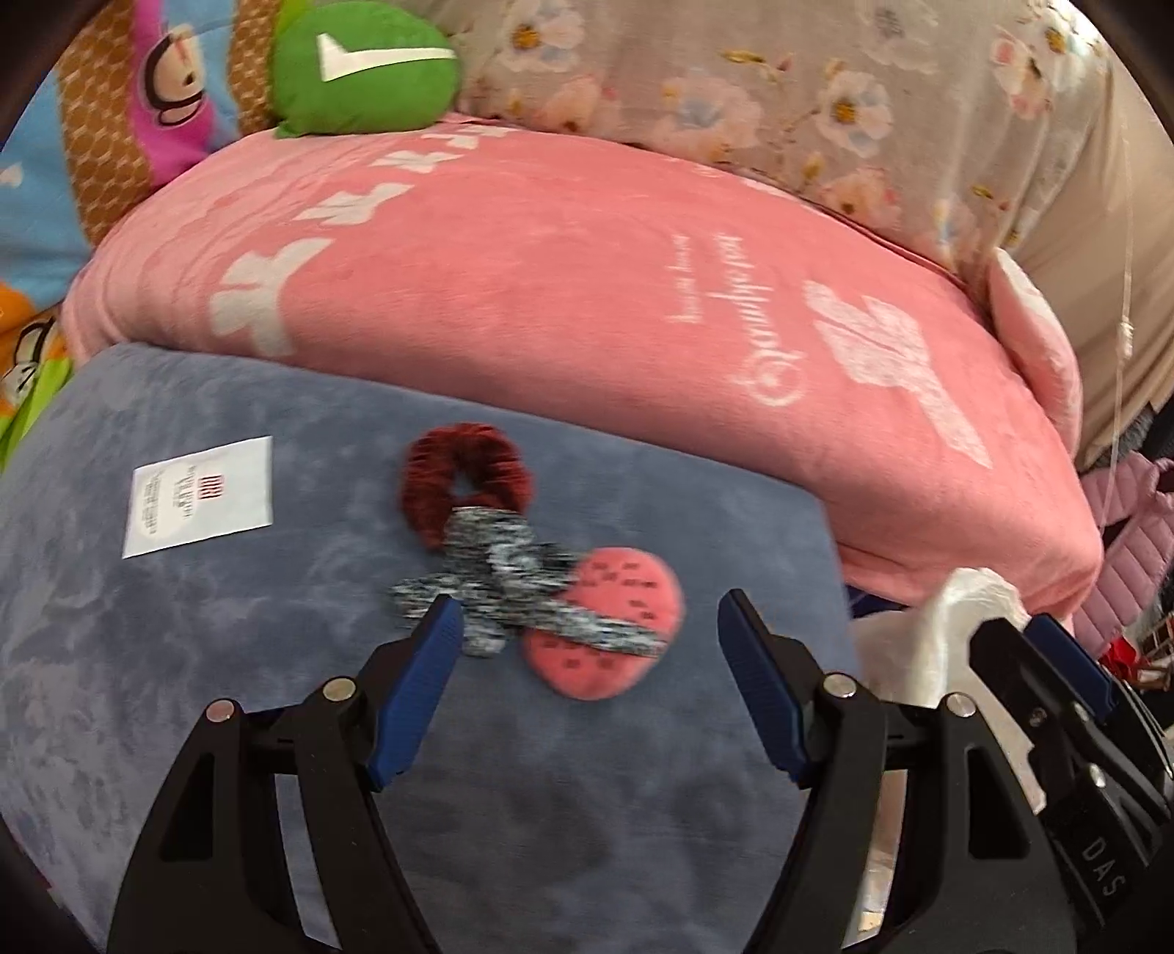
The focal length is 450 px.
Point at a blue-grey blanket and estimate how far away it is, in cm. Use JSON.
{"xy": [633, 823], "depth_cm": 15.9}
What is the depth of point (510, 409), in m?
0.298
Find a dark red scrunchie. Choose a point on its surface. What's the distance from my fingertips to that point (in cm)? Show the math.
Where the fingertips would meet: at (586, 594), depth: about 13.1 cm
Dark red scrunchie: at (478, 452), depth: about 24.1 cm
Forward = object depth - fingertip depth = 24.1 - 13.1 = 11.0 cm
Right of the fingertips: about -5.9 cm
Down from the fingertips: about -4.8 cm
Total distance = sqrt(forward^2 + right^2 + down^2) = sqrt(11.0^2 + (-5.9)^2 + (-4.8)^2) = 13.4 cm
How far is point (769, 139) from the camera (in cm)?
61.2
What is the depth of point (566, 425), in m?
0.298
